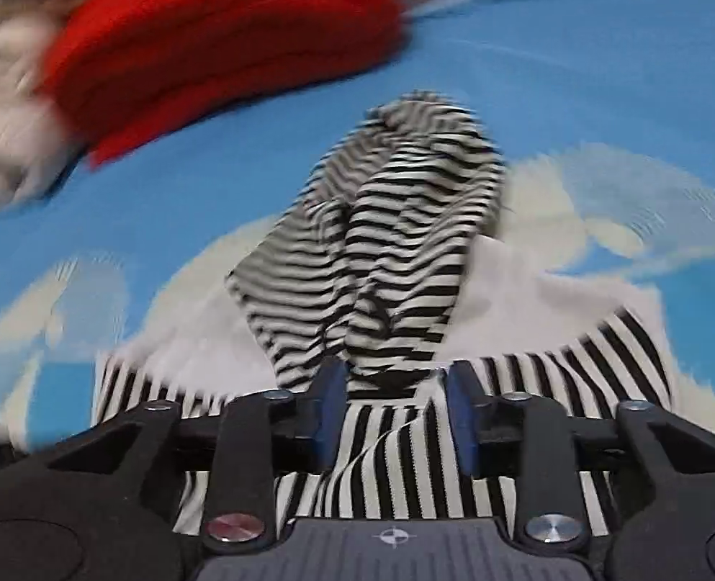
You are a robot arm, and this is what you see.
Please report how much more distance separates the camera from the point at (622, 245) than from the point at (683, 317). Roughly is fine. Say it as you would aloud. Fifty-eight millimetres
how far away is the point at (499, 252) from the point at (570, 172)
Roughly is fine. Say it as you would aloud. One hundred twenty-three millimetres
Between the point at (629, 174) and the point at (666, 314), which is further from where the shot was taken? The point at (629, 174)
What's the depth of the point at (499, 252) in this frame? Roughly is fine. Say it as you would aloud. Four hundred nine millimetres
